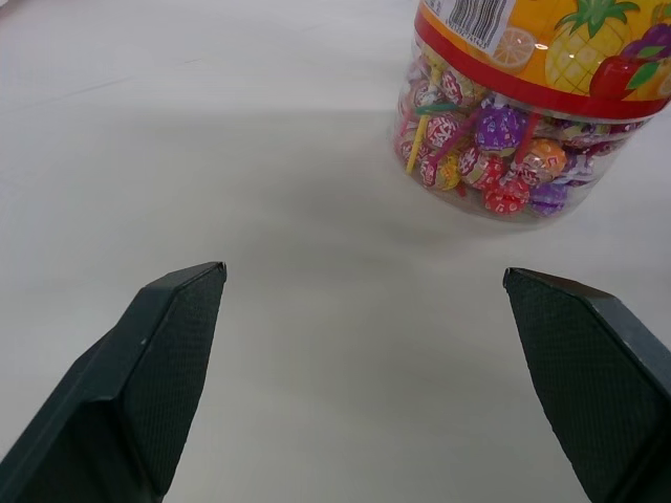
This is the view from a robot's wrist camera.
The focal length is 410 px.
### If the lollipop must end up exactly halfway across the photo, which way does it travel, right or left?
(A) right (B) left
B

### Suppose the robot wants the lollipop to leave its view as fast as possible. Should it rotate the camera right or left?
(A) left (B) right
A

